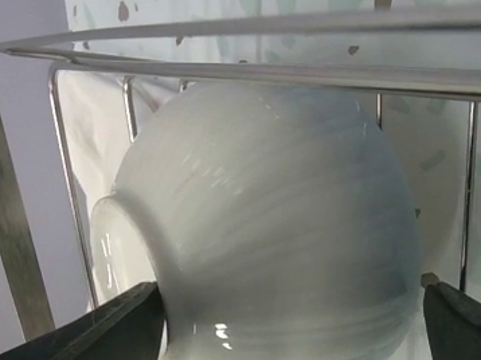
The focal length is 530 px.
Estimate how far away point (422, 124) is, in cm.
17.2
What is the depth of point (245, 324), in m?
0.134
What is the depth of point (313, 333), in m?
0.137
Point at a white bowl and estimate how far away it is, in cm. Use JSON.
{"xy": [261, 199], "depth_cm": 13.3}
